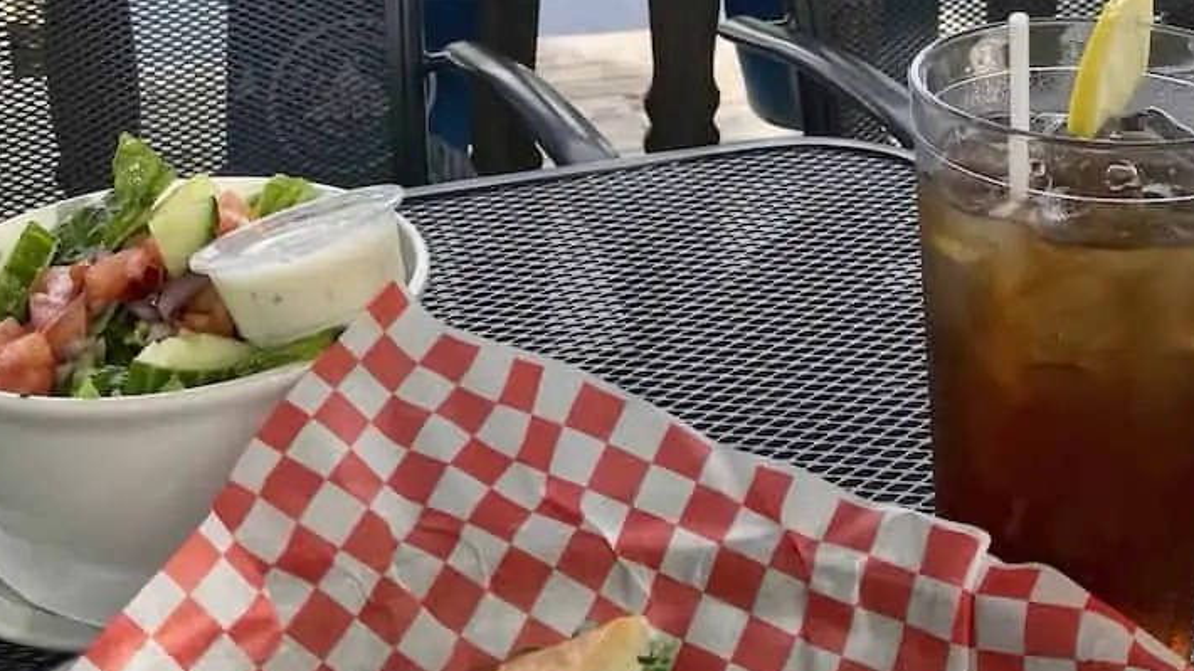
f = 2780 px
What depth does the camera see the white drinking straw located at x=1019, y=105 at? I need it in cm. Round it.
Around 71 centimeters.
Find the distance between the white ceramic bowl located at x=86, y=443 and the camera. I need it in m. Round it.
I'd estimate 0.70 meters.
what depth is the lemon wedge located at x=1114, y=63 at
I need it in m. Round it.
Roughly 0.69 meters from the viewpoint.
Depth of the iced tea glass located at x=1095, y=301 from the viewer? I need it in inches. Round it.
It's about 27 inches away.
